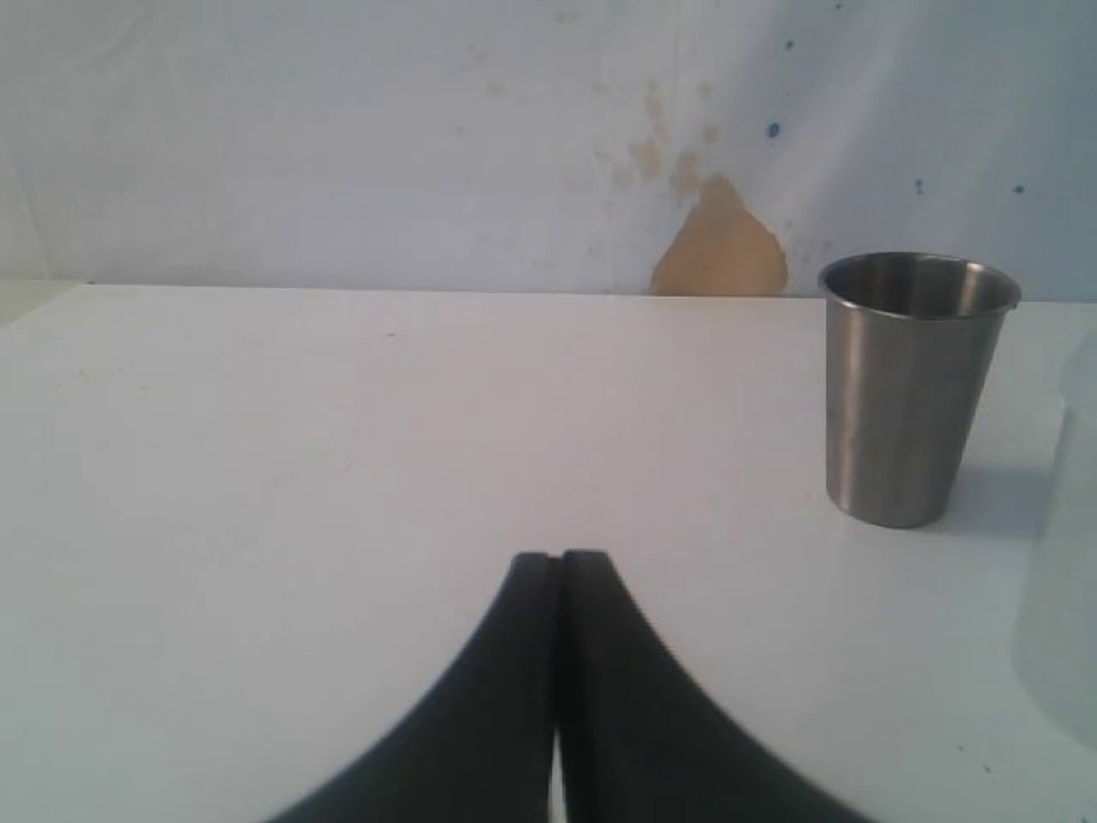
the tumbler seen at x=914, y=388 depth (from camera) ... 38.2 cm
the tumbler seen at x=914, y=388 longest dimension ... 13.6 cm
